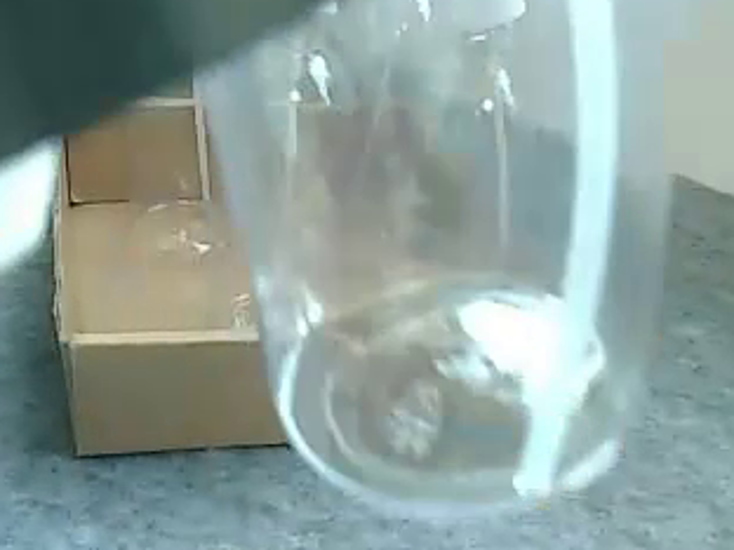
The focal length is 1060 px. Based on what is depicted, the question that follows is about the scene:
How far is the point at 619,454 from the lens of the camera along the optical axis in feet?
1.054

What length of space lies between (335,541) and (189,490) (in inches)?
1.70

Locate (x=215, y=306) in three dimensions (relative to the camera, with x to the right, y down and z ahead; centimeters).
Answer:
(-5.1, 1.1, 35.7)

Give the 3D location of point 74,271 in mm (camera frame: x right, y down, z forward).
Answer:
(-102, -1, 365)

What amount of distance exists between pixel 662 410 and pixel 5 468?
0.665 ft

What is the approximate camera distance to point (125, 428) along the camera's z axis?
0.287 meters

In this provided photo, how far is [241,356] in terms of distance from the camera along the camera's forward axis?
280mm

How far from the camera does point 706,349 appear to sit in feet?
1.233

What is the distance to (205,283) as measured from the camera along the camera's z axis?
1.211ft

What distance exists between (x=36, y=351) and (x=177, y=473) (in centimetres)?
7.1

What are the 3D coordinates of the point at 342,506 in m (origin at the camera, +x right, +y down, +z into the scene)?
(-0.007, 0.064, 0.287)

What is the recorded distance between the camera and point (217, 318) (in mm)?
352

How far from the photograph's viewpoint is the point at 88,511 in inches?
10.76

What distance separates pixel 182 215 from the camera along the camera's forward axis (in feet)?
1.325

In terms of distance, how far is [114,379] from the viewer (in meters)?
0.276
